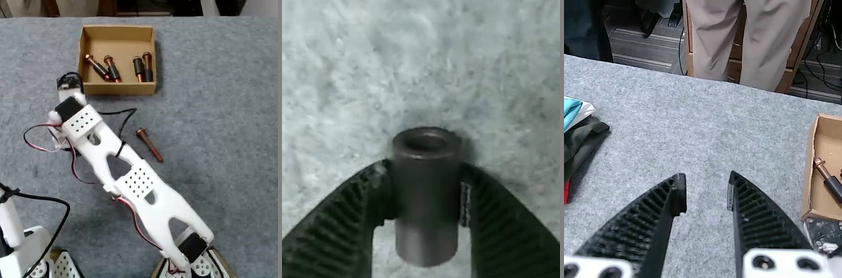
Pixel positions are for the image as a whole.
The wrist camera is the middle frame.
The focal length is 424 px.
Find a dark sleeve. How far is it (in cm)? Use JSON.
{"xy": [427, 192], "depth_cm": 10.5}
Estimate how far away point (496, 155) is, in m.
0.118
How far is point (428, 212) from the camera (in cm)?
10.8
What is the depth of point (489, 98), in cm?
11.1
